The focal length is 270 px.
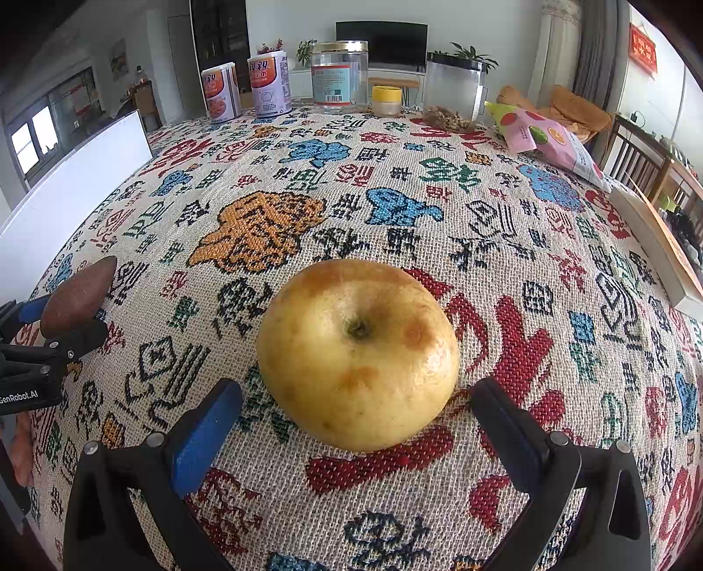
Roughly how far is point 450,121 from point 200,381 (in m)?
0.403

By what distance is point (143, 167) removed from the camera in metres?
0.314

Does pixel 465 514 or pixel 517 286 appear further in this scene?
pixel 517 286

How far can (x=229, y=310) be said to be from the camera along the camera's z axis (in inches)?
5.37

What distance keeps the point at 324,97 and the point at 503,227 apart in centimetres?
33.7

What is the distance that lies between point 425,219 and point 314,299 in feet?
0.431

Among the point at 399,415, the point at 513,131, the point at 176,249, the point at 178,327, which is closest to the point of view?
the point at 399,415

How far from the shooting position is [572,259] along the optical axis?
15.6 centimetres

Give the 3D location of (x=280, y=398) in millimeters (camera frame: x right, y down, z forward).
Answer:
(-22, 34, 75)

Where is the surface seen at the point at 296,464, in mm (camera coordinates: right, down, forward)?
(-22, 70, 88)

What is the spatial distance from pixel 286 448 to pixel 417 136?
1.124 ft

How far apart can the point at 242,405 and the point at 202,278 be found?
8.7 centimetres

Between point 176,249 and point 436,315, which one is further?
point 176,249

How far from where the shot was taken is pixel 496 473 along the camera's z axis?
0.080 meters

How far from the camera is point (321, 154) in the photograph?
0.845 ft

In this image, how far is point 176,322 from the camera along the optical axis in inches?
5.18

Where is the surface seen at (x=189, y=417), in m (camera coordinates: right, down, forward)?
(-0.054, 0.043, 0.070)

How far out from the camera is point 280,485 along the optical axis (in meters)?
0.083

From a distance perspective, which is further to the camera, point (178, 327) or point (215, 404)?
point (178, 327)

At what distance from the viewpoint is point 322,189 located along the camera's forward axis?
206 millimetres

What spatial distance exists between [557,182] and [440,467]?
335 millimetres

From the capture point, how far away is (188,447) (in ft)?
0.191

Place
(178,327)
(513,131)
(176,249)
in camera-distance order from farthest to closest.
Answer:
(513,131)
(176,249)
(178,327)
